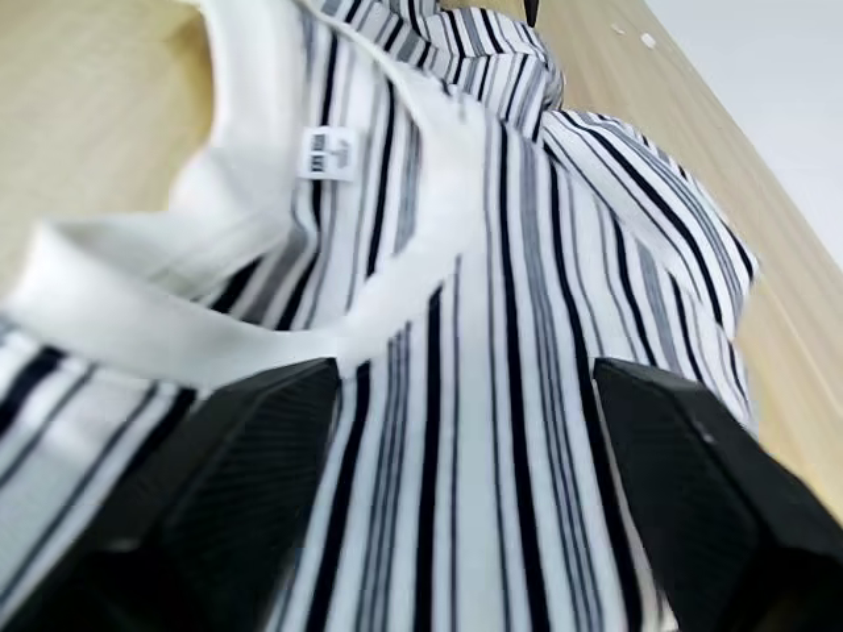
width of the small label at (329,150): 1.8 cm
